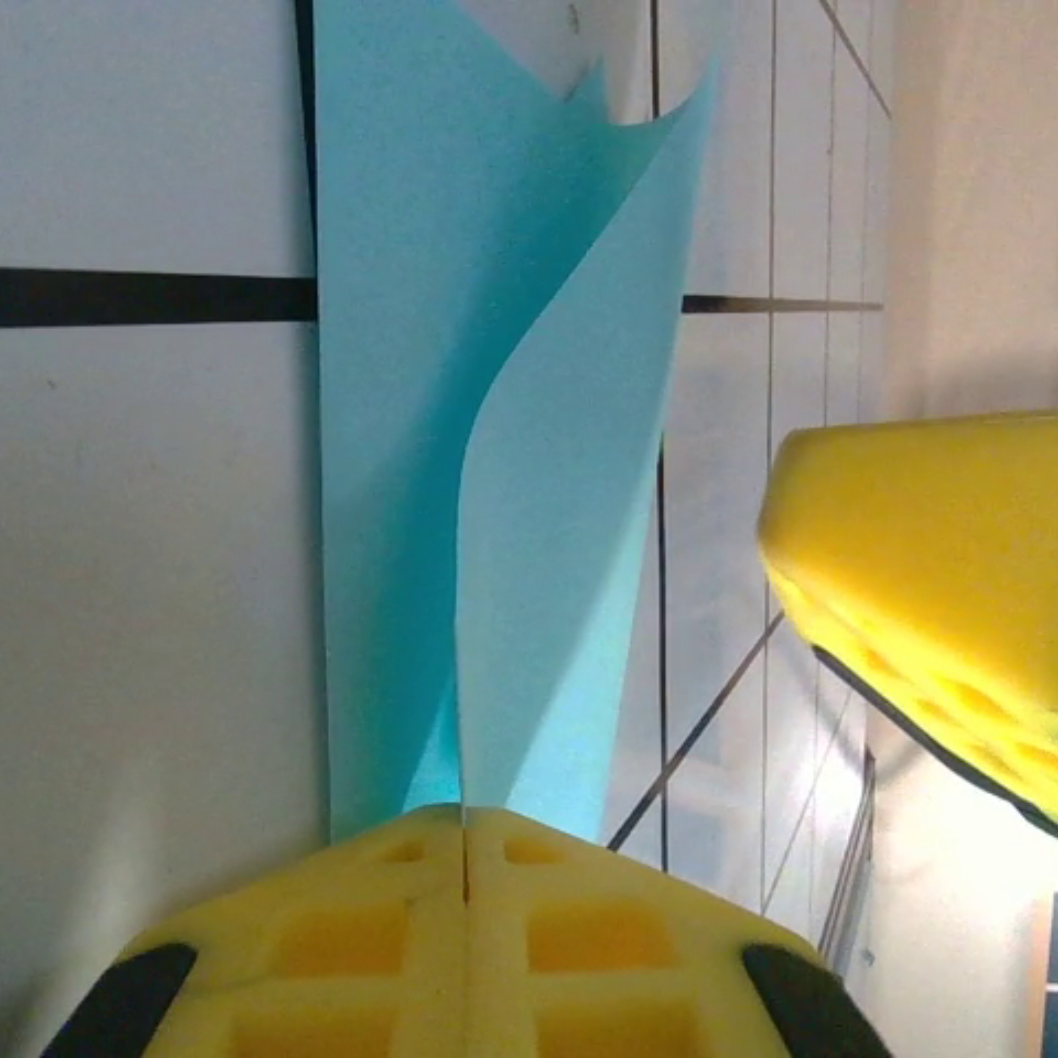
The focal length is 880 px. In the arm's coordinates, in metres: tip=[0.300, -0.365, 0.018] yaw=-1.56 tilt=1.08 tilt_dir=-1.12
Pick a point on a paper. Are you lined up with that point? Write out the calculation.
Paper: at (479, 463)
Where the gripper would land if it went straight down: (375, 831)
Error right in the image ~ 0.015 m
Error up in the image ~ 0.042 m
Image right, in the arm's axes = (cos(yaw), sin(yaw)) = (cos(-1.56), sin(-1.56)) = (0.011, -1.000)
Image up, in the arm's axes = (-sin(yaw), cos(yaw)) = (1.000, 0.011)
Move = error right * image right + error up * image up = 0.015 * (0.011, -1.000) + 0.042 * (1.000, 0.011) = (0.042, -0.015) m
Target = tip + move = (0.300, -0.365) + (0.042, -0.015) = (0.342, -0.380) m
Length of the move = sqrt(0.042**2 + (-0.015)**2) = 0.045 m
Lined up (within 0.02 m)? 0.045 >= 0.02, so no
